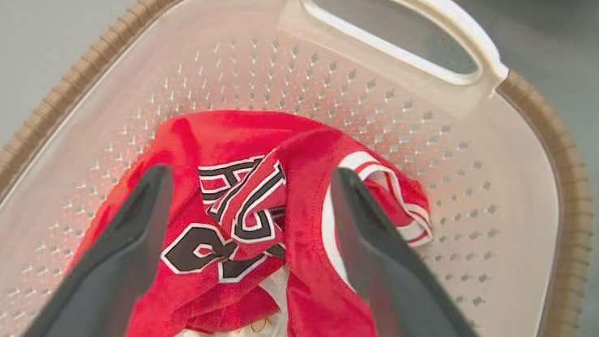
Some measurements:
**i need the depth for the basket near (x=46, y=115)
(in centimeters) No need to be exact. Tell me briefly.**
Roughly 15 cm.

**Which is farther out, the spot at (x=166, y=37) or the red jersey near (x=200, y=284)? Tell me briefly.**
The red jersey near (x=200, y=284), by depth.

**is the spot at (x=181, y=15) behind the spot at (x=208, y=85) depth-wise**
no

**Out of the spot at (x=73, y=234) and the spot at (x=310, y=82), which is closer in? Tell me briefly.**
The spot at (x=73, y=234) is in front.

